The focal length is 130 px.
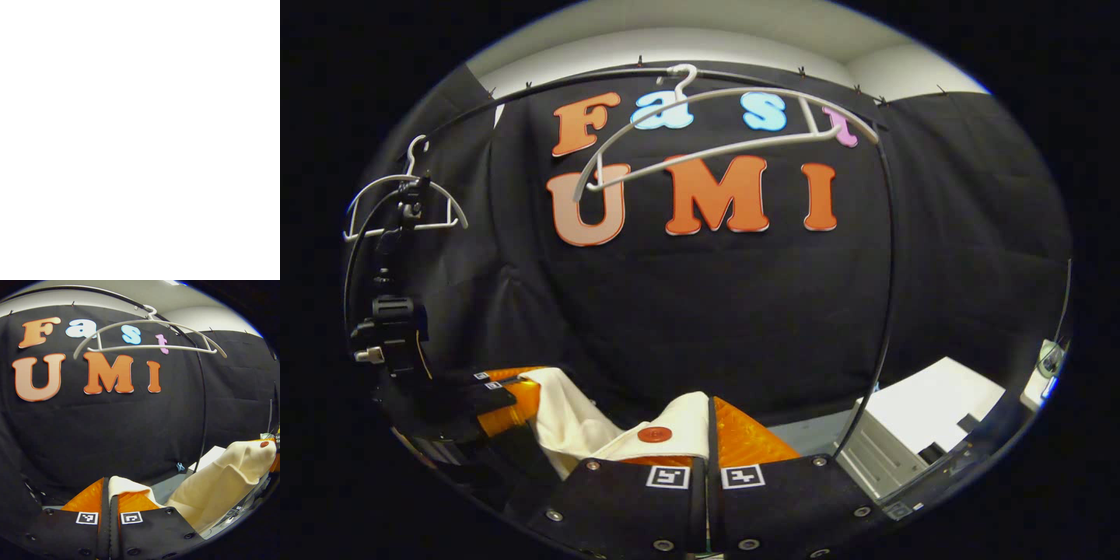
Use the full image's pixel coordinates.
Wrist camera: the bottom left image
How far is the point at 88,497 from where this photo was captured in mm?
85

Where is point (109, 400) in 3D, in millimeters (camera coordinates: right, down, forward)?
(-180, -129, 720)

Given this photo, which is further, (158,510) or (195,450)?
(195,450)

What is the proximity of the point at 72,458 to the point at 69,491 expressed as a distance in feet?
1.16

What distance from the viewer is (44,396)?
1.730ft

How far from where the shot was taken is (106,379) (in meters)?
0.69

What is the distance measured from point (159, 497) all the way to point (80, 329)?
5.406 feet

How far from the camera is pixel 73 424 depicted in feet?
2.09

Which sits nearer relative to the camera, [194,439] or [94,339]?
[94,339]

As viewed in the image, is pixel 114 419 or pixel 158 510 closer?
pixel 158 510

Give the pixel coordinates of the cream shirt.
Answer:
(221, 482)

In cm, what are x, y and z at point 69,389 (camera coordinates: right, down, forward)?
(-38.4, -20.0, 59.7)

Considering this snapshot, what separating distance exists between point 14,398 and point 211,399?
1568 mm

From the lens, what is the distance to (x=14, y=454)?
1.498ft

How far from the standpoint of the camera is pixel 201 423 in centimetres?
116.1

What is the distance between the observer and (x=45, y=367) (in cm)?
49.7

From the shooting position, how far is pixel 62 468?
2.091 ft

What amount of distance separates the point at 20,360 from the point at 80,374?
1.402 feet
